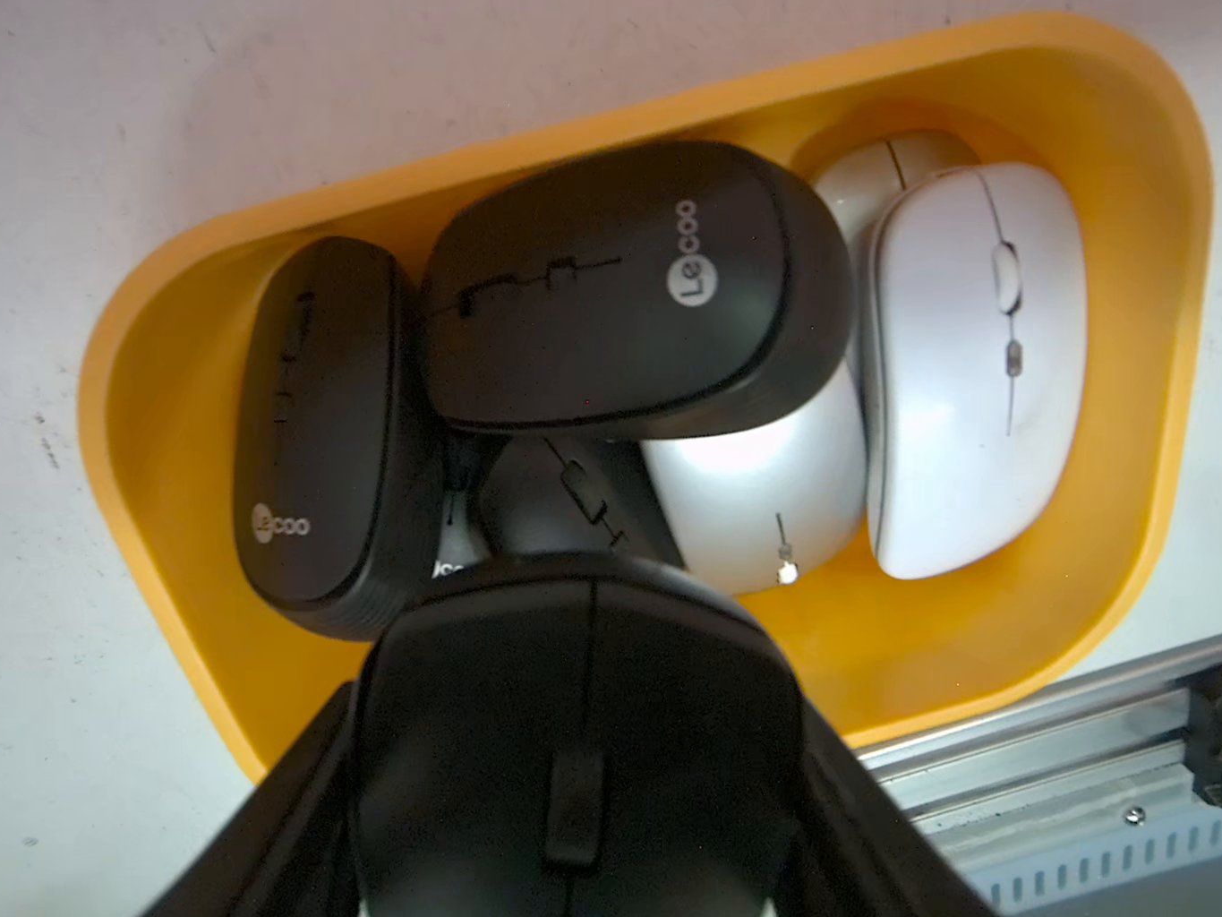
Input: Would a block dropped immediately to the image-right of the black mouse near (x=641, y=291) crowd the space between the black mouse near (x=641, y=291) and the white mouse near (x=975, y=325)?
Output: yes
Input: To drag the black mouse near (x=641, y=291) away from the white mouse near (x=975, y=325), should I pull it rightward in the picture?
Output: no
Input: To drag the storage box near (x=1022, y=604) away from the centre of the photo, which way should it be pulled, left or right?
Output: right
